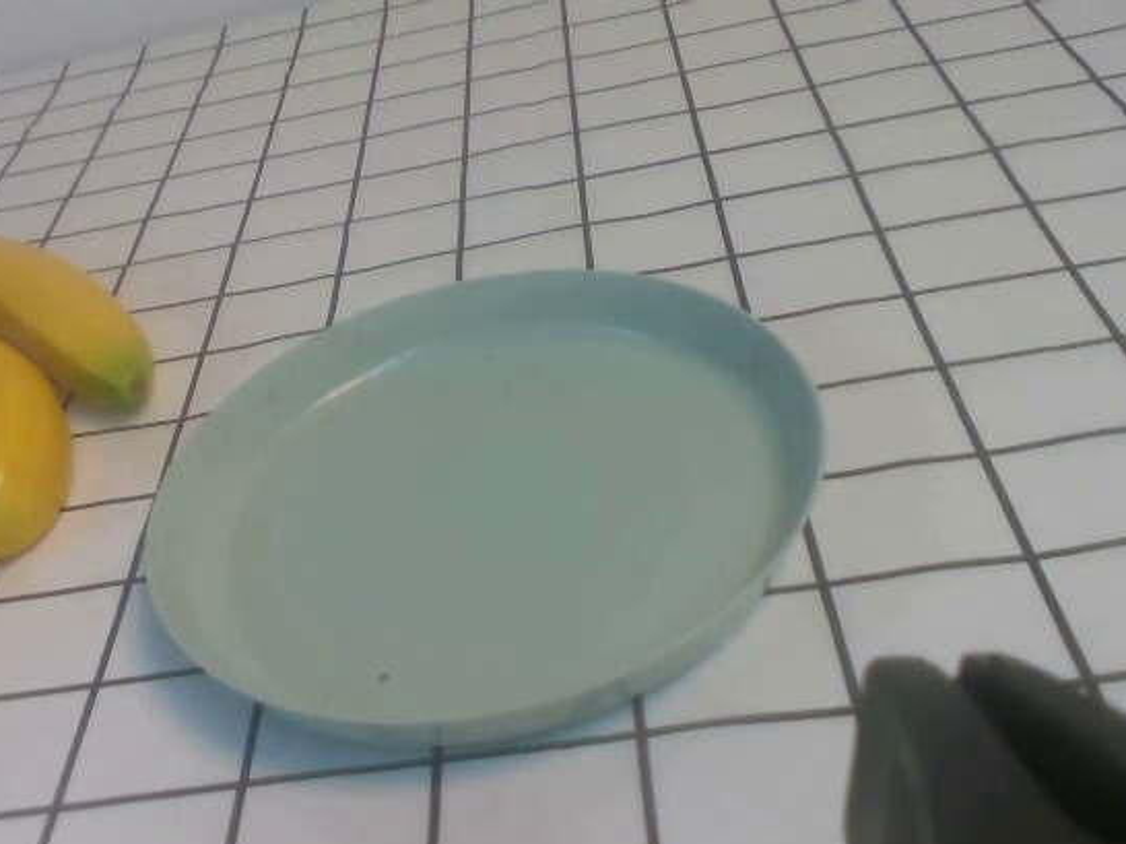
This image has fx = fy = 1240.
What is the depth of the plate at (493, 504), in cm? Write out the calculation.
Real size ≈ 18.0 cm
Edge pixels: (155, 601), (820, 420)
Apparent size = √((820 − 155)² + (601 − 420)²) = 689 px
Depth = focal length × real size ÷ apparent size = 1240 × 18.0 ÷ 689 = 32.4 cm
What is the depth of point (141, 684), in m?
0.324
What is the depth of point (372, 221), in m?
0.493
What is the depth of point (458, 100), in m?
0.567
